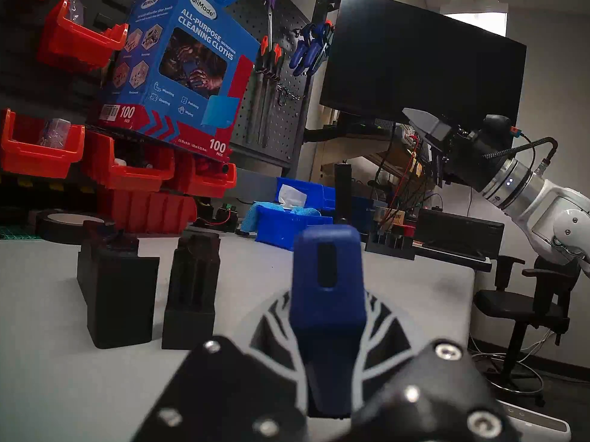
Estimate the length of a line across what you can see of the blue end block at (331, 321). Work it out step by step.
Physical size ≈ 2.5 cm
Edges: (289, 321), (366, 321)
Apparent size = 366 − 289 = 77 px
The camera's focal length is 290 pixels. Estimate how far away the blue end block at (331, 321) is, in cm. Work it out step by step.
Depth = focal length × physical size / apparent size = 290 × 2.5 / 77 = 9.4 cm
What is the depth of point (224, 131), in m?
0.506
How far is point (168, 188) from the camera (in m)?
0.504
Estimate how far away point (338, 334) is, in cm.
9.3
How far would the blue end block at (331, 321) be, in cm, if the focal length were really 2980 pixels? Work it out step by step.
Depth = focal length × physical size / apparent size = 2980 × 2.5 / 77 = 96.8 cm
